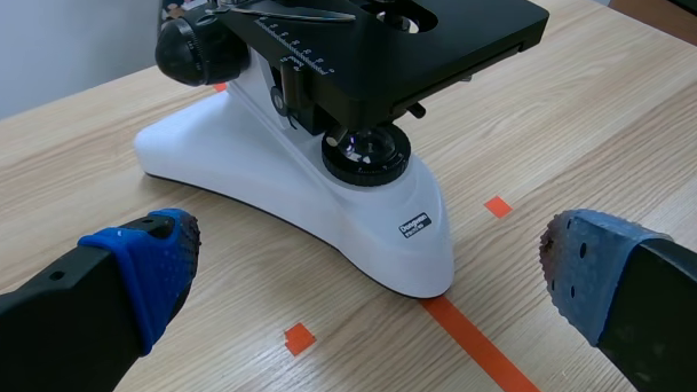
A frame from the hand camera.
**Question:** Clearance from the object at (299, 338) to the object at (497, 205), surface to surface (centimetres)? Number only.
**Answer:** 19.7

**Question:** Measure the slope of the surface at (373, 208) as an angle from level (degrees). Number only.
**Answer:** 29

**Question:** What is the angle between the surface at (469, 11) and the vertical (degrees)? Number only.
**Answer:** 89

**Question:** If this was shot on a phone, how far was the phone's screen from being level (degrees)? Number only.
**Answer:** 42

